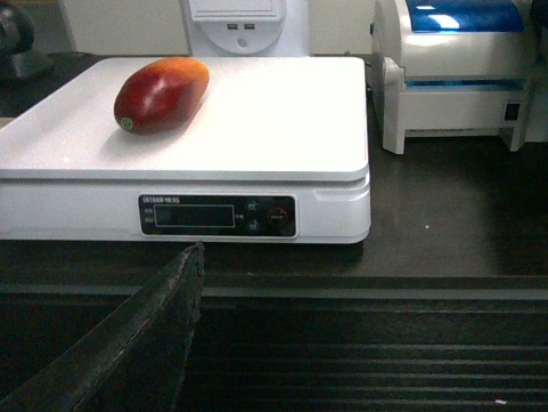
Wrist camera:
Q: Jaw opening for the mango?
A: ~7.7 cm
Q: Tell me how far into the scene the mango sits, measured from the camera.
A: ~39.6 cm
